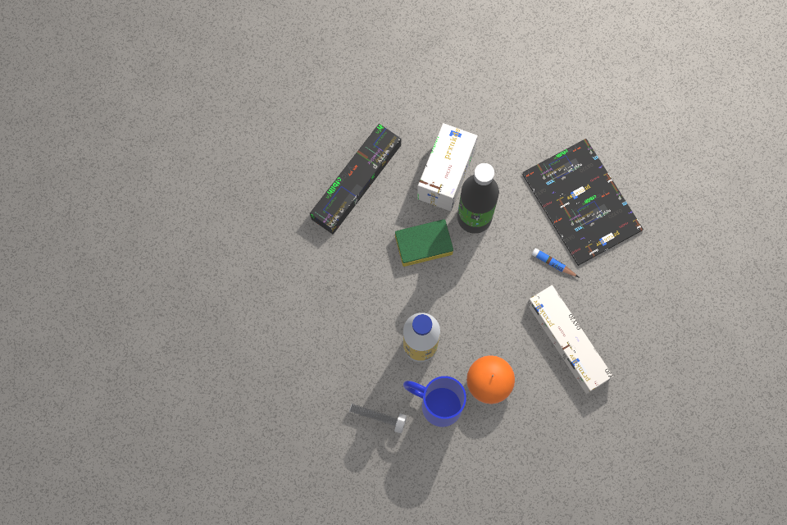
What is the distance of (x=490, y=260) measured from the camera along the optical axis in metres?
1.900

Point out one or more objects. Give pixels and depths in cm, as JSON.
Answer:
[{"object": "book", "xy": [582, 202], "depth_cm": 191.5}, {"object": "box", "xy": [569, 340], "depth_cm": 182.5}]

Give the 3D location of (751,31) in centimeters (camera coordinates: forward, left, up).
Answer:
(200.3, -63.8, 41.1)

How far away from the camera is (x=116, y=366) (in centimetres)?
185.9

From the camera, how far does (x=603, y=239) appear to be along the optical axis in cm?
189.8

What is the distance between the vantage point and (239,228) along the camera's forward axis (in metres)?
1.917

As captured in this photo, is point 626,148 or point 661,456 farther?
point 626,148

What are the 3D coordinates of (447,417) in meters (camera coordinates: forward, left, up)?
(1.722, -0.082, -0.238)

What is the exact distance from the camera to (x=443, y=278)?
6.211 feet

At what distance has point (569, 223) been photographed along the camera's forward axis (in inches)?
75.02

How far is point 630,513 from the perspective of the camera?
179.5 cm

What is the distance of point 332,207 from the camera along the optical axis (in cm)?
188.6

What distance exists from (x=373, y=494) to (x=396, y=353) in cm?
23.1

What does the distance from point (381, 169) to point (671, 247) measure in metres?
0.511

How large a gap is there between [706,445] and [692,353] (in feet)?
0.500

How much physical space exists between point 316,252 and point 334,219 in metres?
0.068
